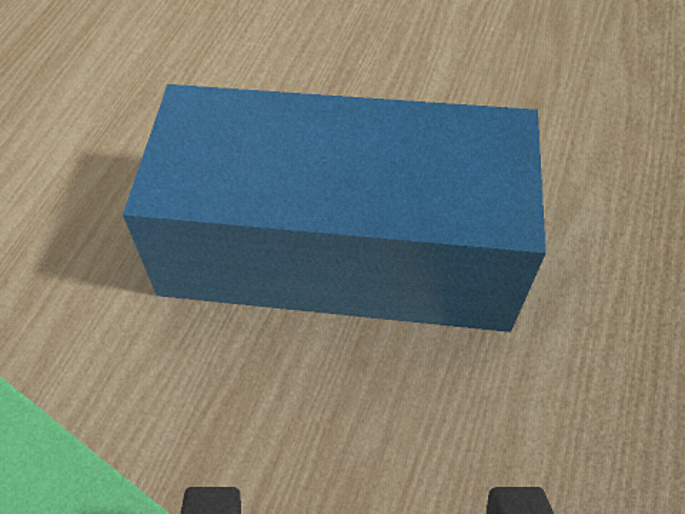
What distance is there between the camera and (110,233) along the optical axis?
24.2 cm

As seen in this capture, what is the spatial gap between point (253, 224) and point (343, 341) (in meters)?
0.052

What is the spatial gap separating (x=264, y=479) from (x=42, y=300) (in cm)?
9.5

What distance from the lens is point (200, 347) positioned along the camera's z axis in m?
0.218

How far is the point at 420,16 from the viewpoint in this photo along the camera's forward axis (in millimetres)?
304

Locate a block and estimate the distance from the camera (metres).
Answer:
(341,204), 0.194 metres

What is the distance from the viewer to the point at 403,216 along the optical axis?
19.2 centimetres

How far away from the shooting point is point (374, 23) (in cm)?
30.2

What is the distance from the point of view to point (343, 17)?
11.95 inches

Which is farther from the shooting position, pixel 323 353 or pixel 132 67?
pixel 132 67

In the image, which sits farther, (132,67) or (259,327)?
(132,67)

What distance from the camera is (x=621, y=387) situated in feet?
0.698

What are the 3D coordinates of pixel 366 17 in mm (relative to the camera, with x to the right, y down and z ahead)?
(10, -101, 304)

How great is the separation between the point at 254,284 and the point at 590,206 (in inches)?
4.68

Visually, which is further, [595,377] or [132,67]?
[132,67]

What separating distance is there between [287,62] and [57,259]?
12.1 cm

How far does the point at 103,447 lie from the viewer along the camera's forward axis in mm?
201

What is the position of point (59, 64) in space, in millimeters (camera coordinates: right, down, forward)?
(-117, -79, 288)
